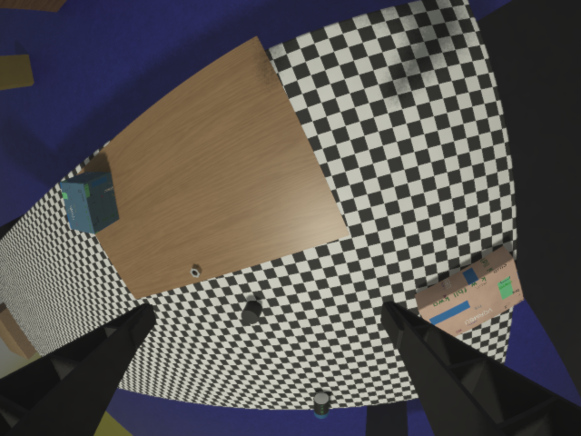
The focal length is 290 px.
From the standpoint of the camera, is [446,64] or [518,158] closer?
[446,64]

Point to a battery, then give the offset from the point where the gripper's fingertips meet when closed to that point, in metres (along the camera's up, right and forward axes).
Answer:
(321, 405), offset (-0.252, 0.060, 0.266)

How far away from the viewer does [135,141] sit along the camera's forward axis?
0.303 meters

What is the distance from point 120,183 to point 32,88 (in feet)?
6.761

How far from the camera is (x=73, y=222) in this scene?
1.024ft

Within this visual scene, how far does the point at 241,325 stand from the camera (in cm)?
37.9

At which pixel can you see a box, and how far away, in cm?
(472, 294), 25.6 cm

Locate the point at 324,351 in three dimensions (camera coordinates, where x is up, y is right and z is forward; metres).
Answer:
(-0.184, 0.047, 0.366)

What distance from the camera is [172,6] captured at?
0.975m

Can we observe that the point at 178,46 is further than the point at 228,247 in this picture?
Yes

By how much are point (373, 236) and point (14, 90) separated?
8.823 ft

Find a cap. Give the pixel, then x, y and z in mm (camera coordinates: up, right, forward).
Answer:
[251, 312], at (-115, -47, 336)

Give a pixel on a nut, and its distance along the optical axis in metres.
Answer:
(194,272), 0.355 metres

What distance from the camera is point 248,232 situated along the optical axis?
31.6cm

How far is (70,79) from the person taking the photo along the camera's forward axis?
3.976ft

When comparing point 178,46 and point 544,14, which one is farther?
point 178,46

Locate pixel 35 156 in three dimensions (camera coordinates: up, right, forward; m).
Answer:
(0.455, -1.889, 1.503)

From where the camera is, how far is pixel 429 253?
0.281 m

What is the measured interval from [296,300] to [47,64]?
2.118 metres

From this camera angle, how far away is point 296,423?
1967mm

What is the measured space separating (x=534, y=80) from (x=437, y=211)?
0.260 m
